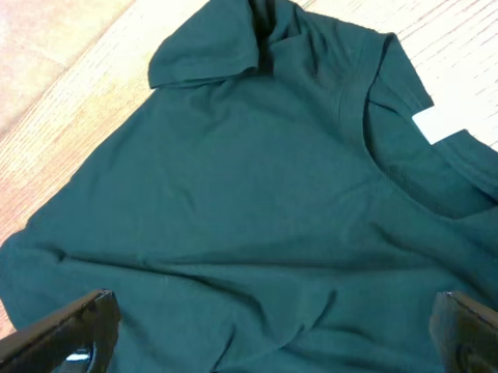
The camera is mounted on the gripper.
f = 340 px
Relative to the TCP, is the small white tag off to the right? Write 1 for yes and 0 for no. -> 1
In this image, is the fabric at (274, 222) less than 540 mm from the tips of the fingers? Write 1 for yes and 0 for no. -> 1
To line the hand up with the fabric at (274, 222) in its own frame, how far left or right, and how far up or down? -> 2 mm to the left; 99 mm down
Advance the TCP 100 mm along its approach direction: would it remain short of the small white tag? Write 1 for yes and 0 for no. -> 1
